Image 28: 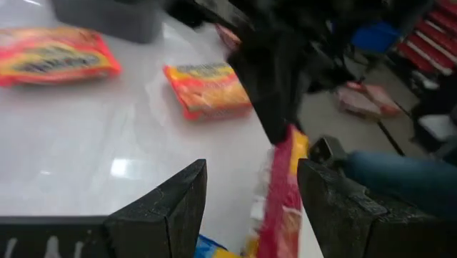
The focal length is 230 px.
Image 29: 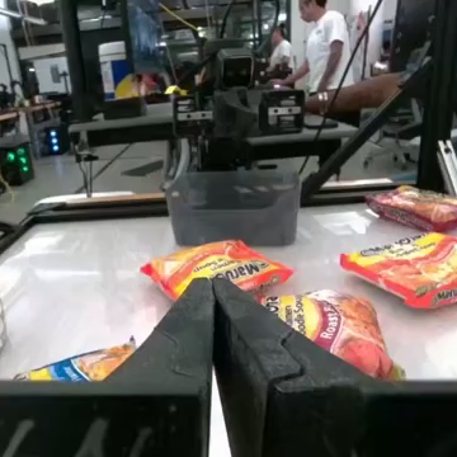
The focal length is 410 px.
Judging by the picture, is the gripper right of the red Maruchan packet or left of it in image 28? right
